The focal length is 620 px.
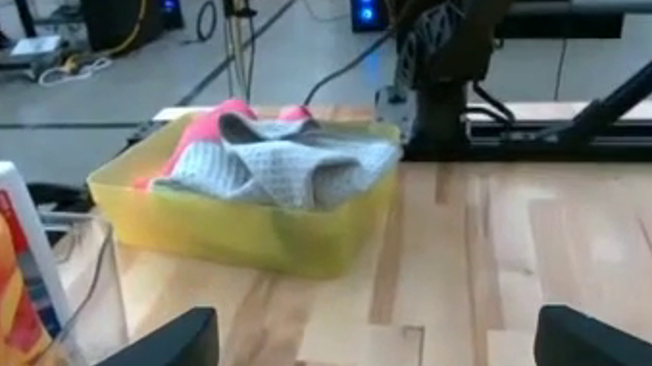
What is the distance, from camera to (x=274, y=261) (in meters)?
0.521

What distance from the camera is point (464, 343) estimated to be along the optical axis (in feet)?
1.413

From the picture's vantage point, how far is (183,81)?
3.954 metres

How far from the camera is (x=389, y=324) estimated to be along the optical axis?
454 millimetres

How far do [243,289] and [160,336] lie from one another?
426 mm

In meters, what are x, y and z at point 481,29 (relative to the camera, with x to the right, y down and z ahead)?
(0.140, -0.137, 0.569)

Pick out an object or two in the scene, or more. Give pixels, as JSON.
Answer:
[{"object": "small white bottle", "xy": [20, 214]}]

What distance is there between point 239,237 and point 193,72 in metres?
3.746

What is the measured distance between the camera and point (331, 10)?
5.002 meters

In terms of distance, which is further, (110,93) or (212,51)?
(212,51)

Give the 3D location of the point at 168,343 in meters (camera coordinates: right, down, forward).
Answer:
(-0.022, 0.023, 0.087)

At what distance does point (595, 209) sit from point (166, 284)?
39.4 cm

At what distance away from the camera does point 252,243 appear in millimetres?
521

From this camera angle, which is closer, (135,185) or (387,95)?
(135,185)

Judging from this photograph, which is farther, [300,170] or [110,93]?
[110,93]

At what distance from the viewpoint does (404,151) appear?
2.275 ft

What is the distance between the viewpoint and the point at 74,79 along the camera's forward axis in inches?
163.69

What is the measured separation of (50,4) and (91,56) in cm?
73.0
